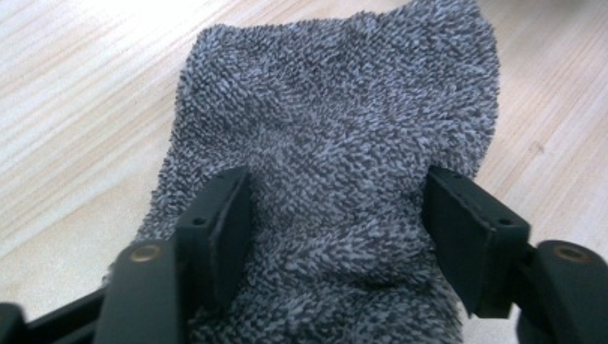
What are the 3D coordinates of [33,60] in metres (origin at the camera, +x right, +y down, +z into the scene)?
(-0.115, -0.047, 0.138)

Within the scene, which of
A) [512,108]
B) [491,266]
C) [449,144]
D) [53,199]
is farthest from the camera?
[512,108]

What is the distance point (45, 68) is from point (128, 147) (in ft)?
0.178

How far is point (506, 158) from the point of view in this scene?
5.19 inches

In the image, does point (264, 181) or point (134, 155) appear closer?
point (264, 181)

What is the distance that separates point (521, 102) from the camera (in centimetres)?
14.1

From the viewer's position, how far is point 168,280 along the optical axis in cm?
5.7

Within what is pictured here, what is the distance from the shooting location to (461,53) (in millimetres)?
101

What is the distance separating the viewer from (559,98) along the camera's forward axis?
14.2 centimetres

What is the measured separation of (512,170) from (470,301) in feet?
0.264

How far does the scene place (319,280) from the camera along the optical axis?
0.281 feet

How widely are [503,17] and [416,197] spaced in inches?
4.82

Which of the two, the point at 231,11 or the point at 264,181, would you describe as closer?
the point at 264,181

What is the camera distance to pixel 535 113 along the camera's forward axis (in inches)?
5.49

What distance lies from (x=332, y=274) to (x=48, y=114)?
0.423 feet

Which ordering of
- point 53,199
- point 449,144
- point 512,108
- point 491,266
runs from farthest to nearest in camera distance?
point 512,108 > point 53,199 > point 449,144 > point 491,266

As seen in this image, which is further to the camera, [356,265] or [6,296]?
[6,296]

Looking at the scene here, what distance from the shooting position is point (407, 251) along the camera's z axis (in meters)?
0.084

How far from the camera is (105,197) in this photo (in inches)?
4.73

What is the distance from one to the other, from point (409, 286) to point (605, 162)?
0.370 ft

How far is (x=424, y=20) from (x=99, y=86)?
12.8 cm

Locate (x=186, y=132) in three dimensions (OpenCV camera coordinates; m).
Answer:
(-0.038, -0.013, 0.106)

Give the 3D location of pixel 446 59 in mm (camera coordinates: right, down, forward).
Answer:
(45, -35, 102)
